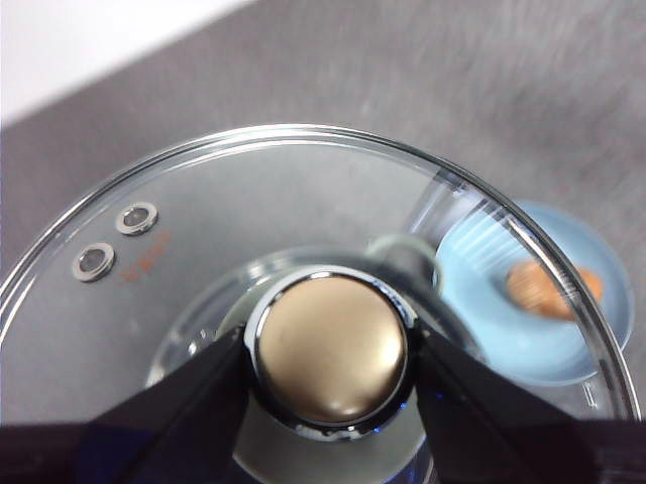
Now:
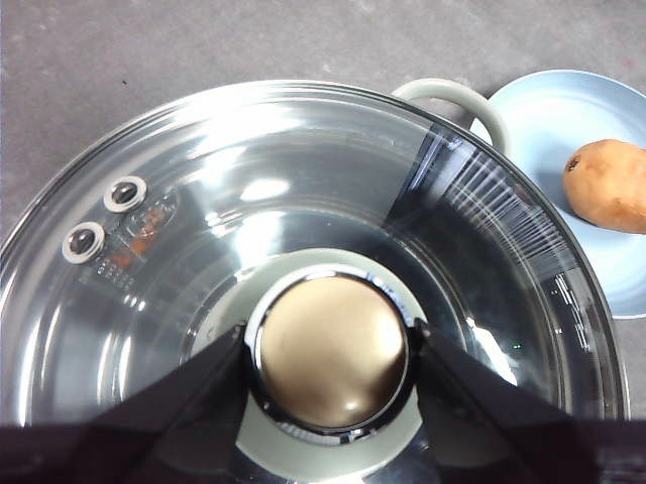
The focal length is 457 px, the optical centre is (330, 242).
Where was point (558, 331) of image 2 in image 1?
hidden
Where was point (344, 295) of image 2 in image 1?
moved
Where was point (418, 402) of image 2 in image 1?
moved
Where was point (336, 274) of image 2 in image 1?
moved
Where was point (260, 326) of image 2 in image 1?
moved
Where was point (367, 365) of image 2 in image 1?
moved
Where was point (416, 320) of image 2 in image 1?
on the gripper
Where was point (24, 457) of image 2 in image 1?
on the gripper
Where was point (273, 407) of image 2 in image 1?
moved
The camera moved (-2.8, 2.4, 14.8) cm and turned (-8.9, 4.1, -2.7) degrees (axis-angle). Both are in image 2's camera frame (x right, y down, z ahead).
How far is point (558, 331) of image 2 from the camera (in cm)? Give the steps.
In image 1: hidden, so can't triangulate
Depth ~ 18.4 cm
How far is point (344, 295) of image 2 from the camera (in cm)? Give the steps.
In image 1: it moved, so can't triangulate
Depth ~ 11.3 cm
